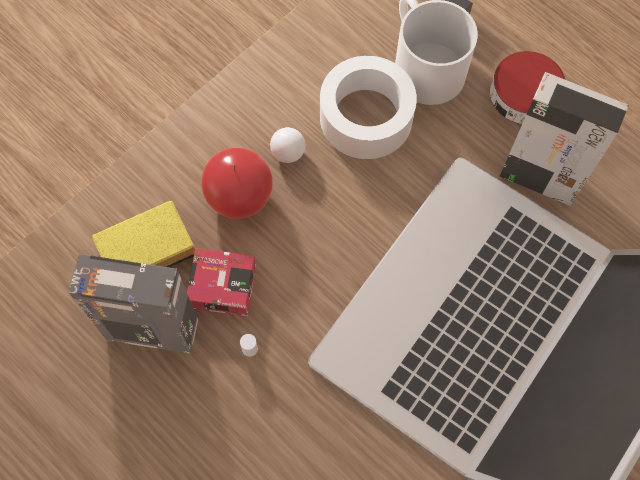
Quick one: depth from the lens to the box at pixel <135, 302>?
84.8 cm

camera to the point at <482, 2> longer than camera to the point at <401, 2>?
yes

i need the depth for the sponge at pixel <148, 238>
102.2 cm

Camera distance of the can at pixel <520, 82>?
108.9 cm

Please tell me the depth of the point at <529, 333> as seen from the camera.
100.3 cm

